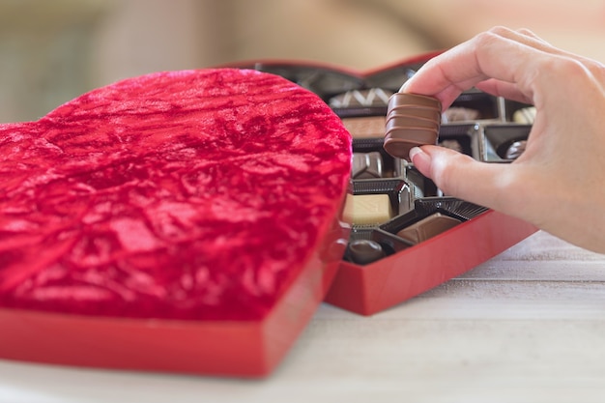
Q1. The brown chocolate at <411, 123> — how wide is it in reality, in centimeters? Digits only.
A1. 2.8

Q2. What's the depth of the white chocolate piece at <367, 209> in this frame, in centimeters? Digits only.
A2. 48.2

Q3. Is the red box base or the heart-shaped box at <408, 184> the nearer one?
A3. red box base

